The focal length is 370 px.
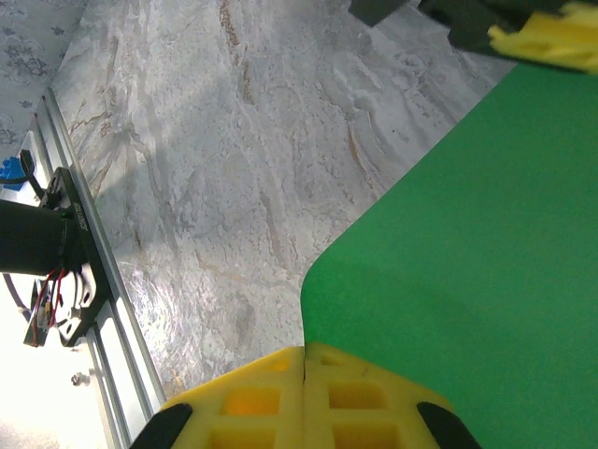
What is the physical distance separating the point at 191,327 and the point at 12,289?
34.7 cm

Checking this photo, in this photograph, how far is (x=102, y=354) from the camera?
277mm

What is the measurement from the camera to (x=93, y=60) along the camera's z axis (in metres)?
0.423

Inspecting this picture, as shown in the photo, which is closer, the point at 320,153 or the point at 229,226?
the point at 320,153

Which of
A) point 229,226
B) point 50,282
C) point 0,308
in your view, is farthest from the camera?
point 0,308

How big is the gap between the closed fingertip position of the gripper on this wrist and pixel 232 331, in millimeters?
109

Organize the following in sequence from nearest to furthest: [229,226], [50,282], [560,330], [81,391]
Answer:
[560,330] → [229,226] → [81,391] → [50,282]

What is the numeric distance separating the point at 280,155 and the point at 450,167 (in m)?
0.092

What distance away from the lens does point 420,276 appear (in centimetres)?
13.0

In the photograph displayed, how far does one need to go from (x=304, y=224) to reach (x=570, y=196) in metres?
0.105

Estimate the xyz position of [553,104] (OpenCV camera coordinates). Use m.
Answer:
(0.079, -0.038, 0.113)

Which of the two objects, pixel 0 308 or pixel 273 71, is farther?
pixel 0 308

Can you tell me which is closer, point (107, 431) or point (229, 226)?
point (229, 226)

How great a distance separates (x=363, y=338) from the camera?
135mm

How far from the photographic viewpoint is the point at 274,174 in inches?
7.76

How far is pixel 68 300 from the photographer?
309 mm

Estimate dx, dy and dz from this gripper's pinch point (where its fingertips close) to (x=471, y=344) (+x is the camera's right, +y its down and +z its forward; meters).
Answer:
(0.054, 0.003, 0.023)

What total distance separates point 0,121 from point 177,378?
1.723 ft

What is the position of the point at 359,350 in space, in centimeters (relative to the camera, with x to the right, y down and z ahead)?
(2.2, 4.6, 13.5)

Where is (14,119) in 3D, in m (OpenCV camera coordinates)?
(-0.416, -0.154, 0.525)

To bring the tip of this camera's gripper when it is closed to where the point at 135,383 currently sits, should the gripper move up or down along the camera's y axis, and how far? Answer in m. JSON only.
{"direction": "down", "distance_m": 0.070}

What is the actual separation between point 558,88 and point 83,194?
15.25 inches

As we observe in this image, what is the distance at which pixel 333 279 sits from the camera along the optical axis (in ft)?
0.491

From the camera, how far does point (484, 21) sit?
2.86 inches

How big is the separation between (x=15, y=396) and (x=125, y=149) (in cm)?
27.9

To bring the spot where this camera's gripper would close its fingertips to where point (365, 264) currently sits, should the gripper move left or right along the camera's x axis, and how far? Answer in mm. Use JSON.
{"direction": "right", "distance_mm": 25}

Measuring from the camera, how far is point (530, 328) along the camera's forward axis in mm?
107
